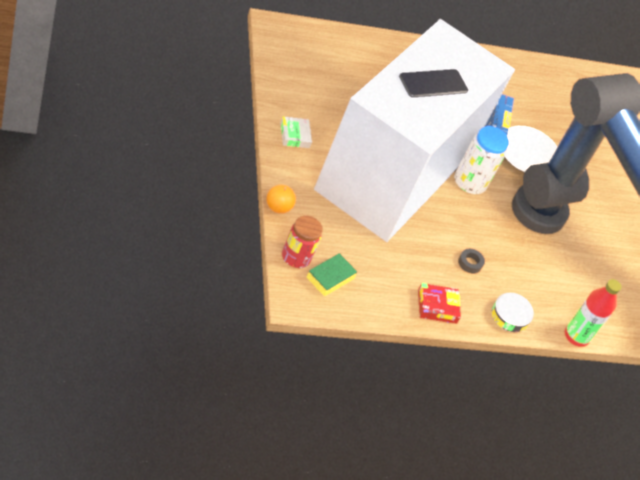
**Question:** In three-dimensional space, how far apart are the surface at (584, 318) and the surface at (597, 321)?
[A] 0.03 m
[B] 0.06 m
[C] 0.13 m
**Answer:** A

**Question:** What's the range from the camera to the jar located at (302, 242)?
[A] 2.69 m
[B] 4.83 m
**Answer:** A

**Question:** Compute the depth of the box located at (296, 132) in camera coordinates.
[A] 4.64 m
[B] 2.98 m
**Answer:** B

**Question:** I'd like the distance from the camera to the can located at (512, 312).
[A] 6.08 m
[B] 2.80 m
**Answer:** B

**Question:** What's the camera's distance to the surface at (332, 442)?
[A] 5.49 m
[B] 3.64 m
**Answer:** B

